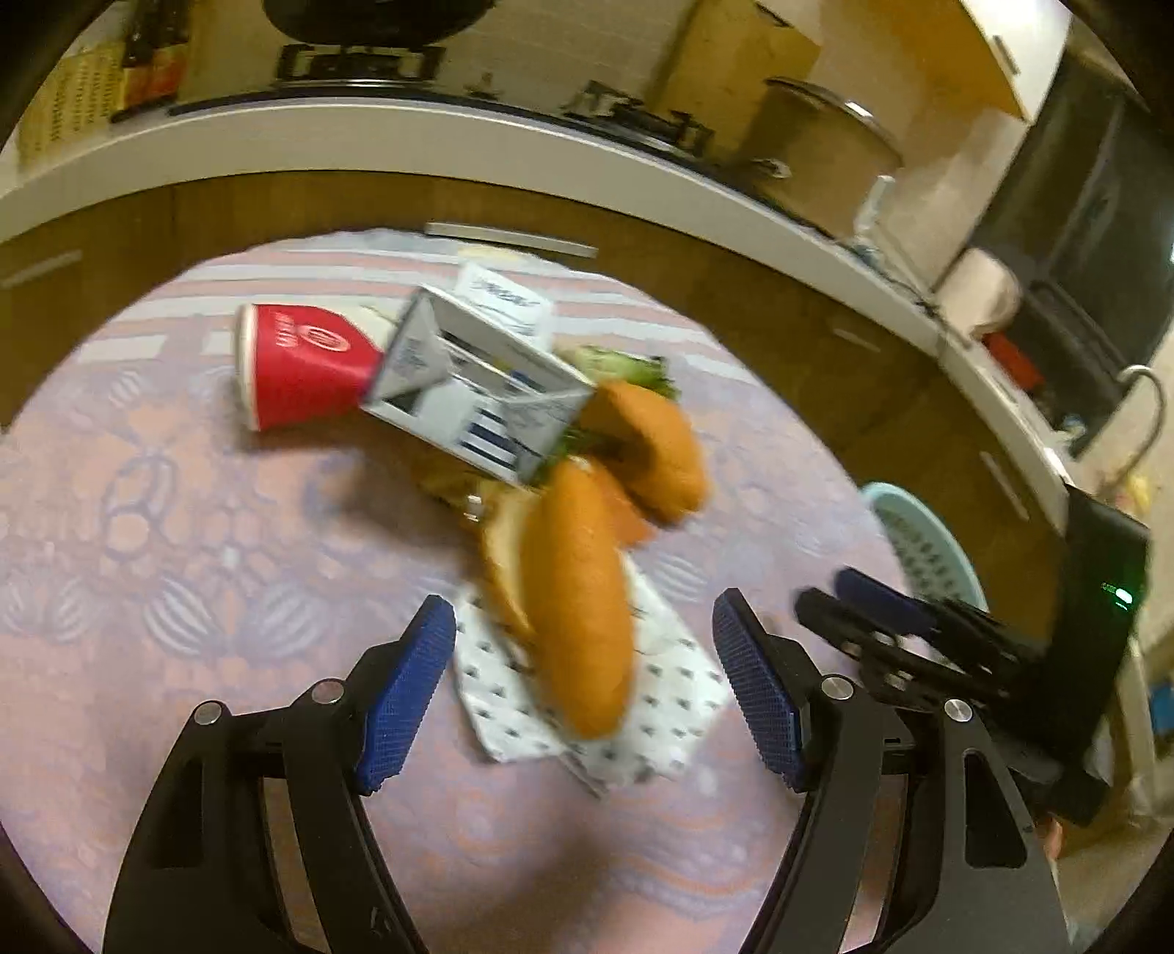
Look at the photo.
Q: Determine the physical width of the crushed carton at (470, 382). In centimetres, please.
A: 3.8
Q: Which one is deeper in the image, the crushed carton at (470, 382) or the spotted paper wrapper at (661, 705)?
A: spotted paper wrapper
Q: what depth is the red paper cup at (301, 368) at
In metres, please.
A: 0.133
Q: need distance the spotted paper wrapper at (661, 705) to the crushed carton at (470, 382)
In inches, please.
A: 4.8
